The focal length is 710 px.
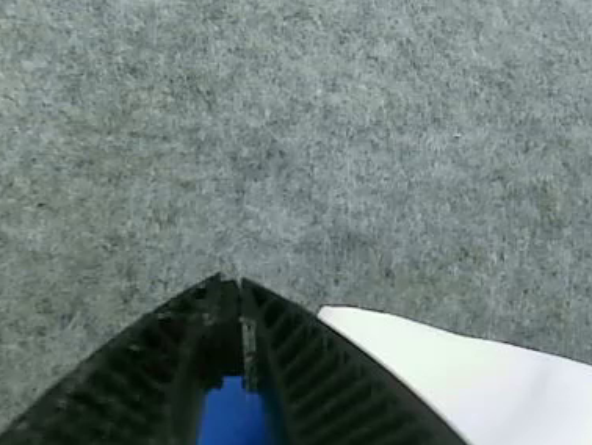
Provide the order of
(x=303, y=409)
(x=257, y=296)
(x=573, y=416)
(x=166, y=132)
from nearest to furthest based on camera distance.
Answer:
(x=303, y=409) → (x=257, y=296) → (x=573, y=416) → (x=166, y=132)

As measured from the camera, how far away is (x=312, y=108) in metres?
0.197

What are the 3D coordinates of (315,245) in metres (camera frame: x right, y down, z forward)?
(0.005, 0.006, 0.187)

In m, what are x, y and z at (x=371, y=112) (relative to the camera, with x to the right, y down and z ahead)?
(0.022, -0.031, 0.201)

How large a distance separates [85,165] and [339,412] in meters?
0.105

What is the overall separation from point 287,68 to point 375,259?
0.059 metres

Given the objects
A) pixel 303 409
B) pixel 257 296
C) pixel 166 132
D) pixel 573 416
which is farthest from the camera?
pixel 166 132

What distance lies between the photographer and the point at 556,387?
0.521ft

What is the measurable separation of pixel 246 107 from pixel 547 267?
0.097 metres

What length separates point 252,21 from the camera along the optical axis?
200 mm

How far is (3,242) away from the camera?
167 mm

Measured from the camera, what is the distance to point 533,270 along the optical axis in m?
0.203

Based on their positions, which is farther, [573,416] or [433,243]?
[433,243]

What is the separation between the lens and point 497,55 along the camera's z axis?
219mm

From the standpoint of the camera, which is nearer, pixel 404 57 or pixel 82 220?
pixel 82 220

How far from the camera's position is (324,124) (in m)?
0.197

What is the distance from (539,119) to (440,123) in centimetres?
3.3

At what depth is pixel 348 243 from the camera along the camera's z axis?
19.0cm

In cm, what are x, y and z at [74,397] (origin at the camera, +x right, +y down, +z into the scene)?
(-3.1, 2.4, 9.9)

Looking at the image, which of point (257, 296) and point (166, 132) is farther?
point (166, 132)

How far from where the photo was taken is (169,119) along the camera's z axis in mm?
186

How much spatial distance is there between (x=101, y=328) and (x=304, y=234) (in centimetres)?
5.6

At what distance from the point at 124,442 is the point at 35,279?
86 millimetres
